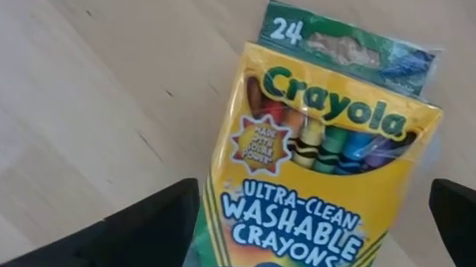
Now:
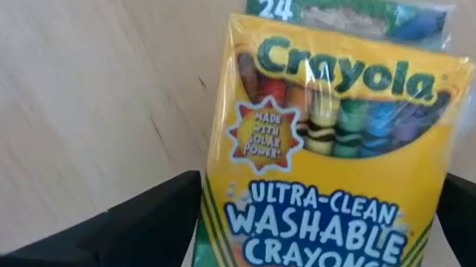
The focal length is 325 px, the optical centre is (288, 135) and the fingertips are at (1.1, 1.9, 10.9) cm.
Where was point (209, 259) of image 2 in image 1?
[204, 236]
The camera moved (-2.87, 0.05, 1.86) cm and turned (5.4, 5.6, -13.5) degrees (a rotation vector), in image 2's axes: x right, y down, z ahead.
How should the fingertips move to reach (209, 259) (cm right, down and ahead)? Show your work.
Same point in image 1: (204, 236)
Lens distortion: small
Without the rotation = (204, 236) rotated by (-5.4, -5.6, 13.5) degrees = (139, 246)
Shift in x = 139 - 209 = -70 px
Pixels from centre = 139 - 288 = -149 px
Depth = (focal length × move right - pixels from centre × move ahead) / shift = (325 × (-2.87) - (-149) × 1.86) / (-70) = (-932.75 - (-277.14)) / (-70) = -655.61 / (-70) = 9.4 cm
Right of the camera = (x - centre x) × depth / focal length = (209 - 288) × 9.4 / 325 = -2.3 cm
Down from the camera = (y - centre y) × depth / focal length = (259 - 135) × 9.4 / 325 = 3.6 cm
From the fingertips = (right, down, depth) - fingertips = (-2.3, 3.6, 9.4) - (1.1, 1.9, 10.9) = (-3.4, 1.7, -1.5) cm
Would closing now pinch that exact spot? maybe
